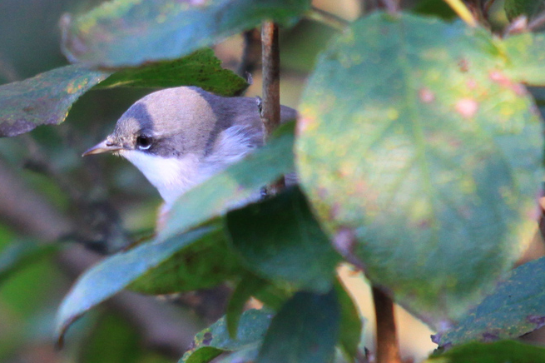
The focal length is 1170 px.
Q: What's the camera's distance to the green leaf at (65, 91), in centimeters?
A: The green leaf at (65, 91) sits about 25.1 cm away.
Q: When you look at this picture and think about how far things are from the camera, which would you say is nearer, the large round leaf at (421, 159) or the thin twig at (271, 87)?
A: That's the large round leaf.
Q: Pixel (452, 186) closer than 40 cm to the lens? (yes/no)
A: Yes.
